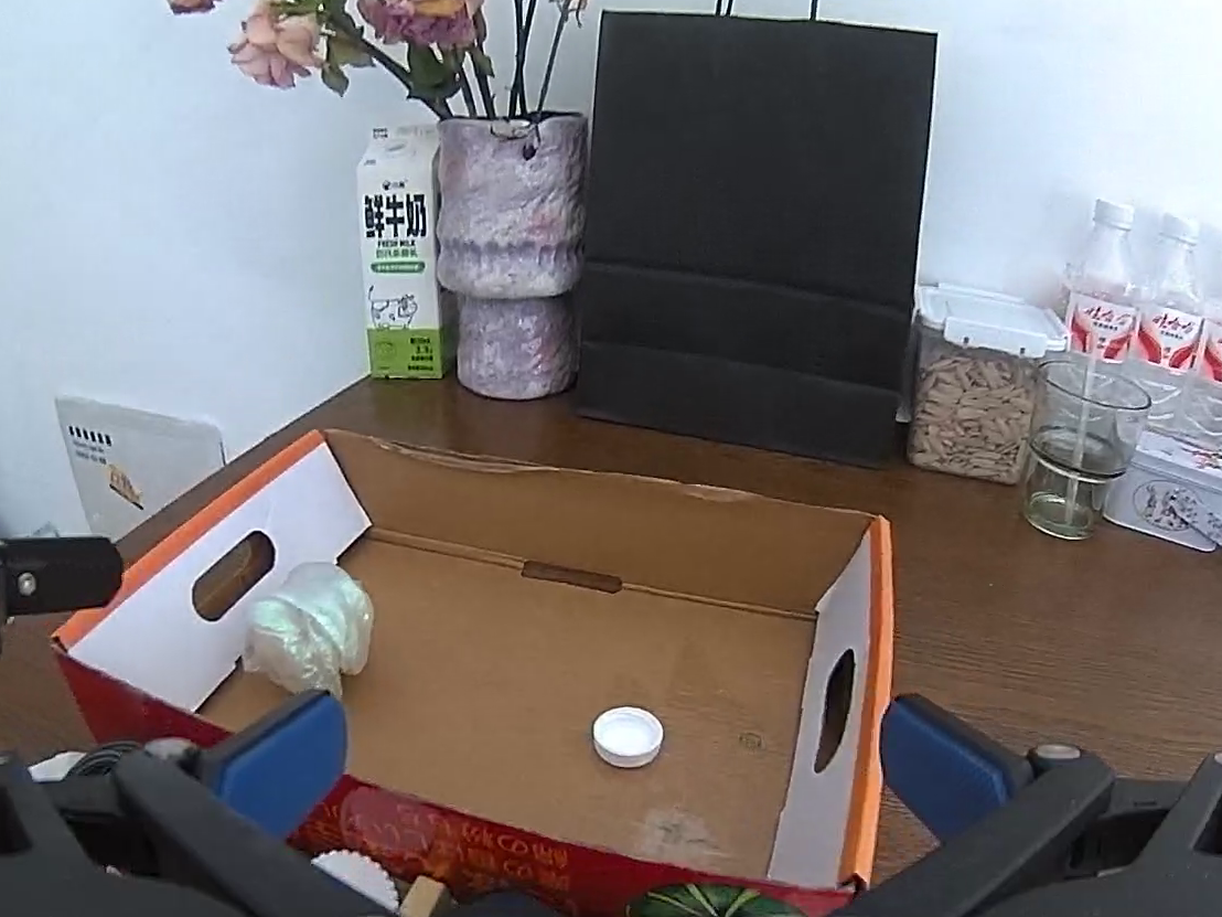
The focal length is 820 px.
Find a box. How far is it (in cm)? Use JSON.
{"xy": [614, 590], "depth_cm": 45.4}
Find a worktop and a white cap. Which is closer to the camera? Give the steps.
Worktop: pixel (1110, 680), depth ≈ 38.6 cm
White cap: pixel (629, 737), depth ≈ 34.6 cm
Comparison: 34.6 < 38.6
Closer: white cap
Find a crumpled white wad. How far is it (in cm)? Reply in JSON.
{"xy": [312, 629], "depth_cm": 34.3}
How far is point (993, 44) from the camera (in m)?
0.520
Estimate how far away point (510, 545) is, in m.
0.471
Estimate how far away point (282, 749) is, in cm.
10.4
